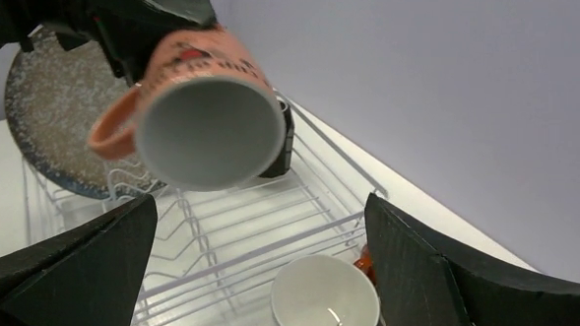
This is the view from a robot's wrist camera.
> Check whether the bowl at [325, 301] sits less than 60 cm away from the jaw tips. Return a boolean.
True
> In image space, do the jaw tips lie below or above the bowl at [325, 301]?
Above
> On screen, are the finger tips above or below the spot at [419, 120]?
Below
